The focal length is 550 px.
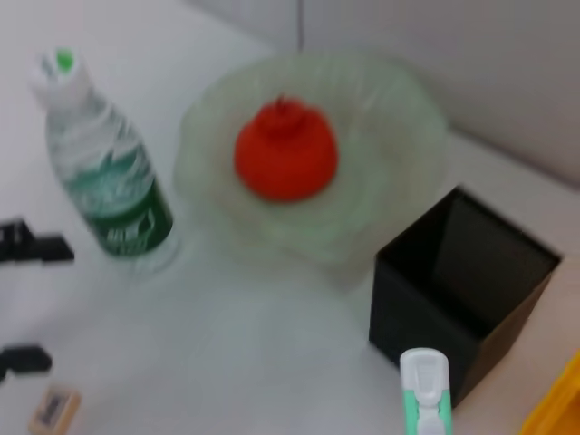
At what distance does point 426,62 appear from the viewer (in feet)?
1.58

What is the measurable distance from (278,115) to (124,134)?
12.4 centimetres

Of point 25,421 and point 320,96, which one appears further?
point 320,96

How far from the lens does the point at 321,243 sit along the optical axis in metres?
0.43

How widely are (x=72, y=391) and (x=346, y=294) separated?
0.669 ft

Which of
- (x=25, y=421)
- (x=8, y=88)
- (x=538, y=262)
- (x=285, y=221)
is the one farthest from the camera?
(x=8, y=88)

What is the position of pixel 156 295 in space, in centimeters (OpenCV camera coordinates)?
(-11.0, 6.1, 43.3)

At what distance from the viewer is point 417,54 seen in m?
0.48

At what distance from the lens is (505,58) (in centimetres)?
42.8

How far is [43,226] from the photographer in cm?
48.5

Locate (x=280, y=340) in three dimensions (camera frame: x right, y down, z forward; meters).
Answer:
(-0.012, 0.089, 0.402)

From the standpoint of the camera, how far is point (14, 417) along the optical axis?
0.39 meters

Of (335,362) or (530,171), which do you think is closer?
(335,362)

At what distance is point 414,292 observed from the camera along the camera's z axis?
295mm

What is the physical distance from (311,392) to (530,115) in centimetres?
27.9

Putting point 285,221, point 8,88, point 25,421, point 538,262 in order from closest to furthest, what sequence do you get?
point 538,262, point 25,421, point 285,221, point 8,88

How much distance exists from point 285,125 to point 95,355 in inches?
8.83

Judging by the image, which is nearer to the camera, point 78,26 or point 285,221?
point 285,221

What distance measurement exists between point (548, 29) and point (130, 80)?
0.41 meters

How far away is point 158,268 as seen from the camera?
1.450 feet

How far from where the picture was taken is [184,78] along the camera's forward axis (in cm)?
58.7

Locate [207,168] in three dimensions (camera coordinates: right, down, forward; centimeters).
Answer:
(-7.5, -4.3, 46.4)

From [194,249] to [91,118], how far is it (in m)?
0.15
